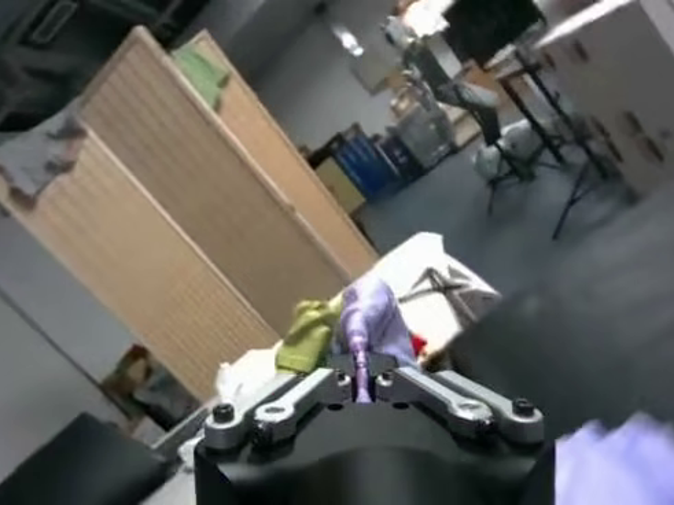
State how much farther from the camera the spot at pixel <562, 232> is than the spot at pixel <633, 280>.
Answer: around 2.01 m
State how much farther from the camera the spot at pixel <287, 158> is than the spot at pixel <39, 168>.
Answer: around 0.40 m
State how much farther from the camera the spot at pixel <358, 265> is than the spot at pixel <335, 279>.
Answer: around 0.38 m
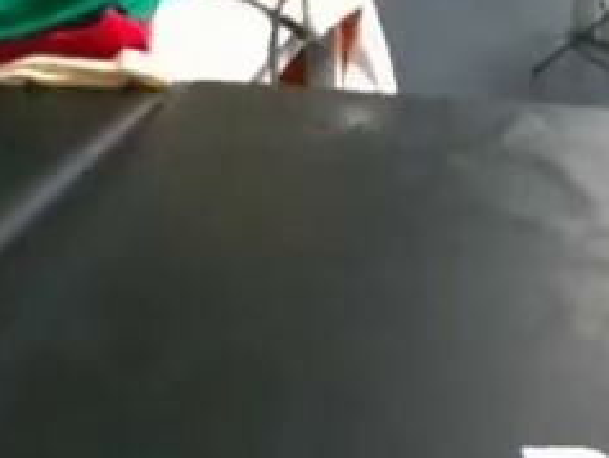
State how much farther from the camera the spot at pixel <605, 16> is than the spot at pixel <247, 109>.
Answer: around 2.91 m
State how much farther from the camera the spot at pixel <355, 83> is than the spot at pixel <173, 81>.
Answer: around 0.57 m
